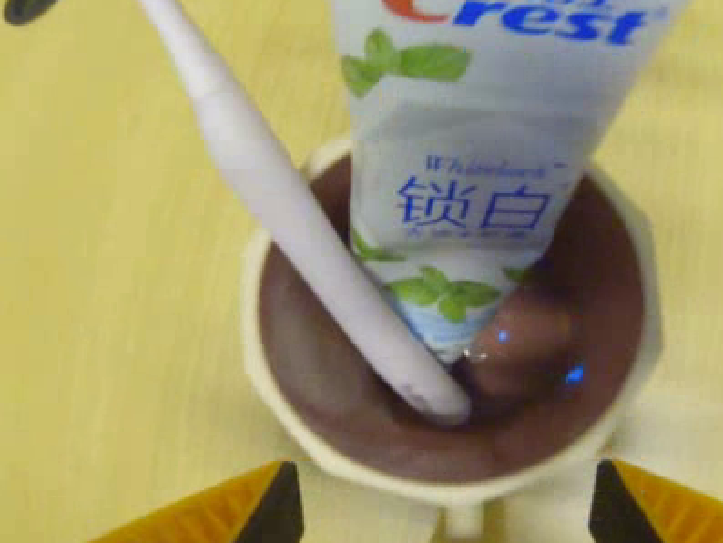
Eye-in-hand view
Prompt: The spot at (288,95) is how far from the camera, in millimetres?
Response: 223 mm

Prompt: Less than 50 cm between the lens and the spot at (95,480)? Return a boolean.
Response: true

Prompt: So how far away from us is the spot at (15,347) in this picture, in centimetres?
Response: 23.7 cm

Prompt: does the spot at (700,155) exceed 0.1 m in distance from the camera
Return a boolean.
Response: true

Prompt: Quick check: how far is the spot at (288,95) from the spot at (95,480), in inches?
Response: 8.0 in

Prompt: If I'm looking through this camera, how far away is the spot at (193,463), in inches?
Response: 8.3 in

